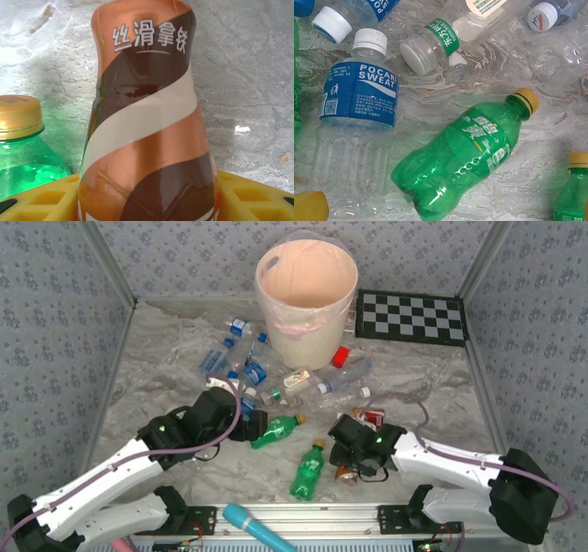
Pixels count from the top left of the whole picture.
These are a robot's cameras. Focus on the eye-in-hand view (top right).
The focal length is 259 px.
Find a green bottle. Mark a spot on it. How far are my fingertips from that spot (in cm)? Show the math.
Where the fingertips would meet: pixel (455, 205), depth: about 9.3 cm
Green bottle: pixel (461, 154), depth: about 21.4 cm
Forward = object depth - fingertip depth = 21.4 - 9.3 = 12.1 cm
Right of the fingertips: about 0.7 cm
Down from the fingertips: about 0.4 cm
Distance = sqrt(forward^2 + right^2 + down^2) = sqrt(12.1^2 + 0.7^2 + 0.4^2) = 12.1 cm
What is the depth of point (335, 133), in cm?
19.6
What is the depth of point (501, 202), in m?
0.272
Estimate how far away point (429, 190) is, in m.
0.207
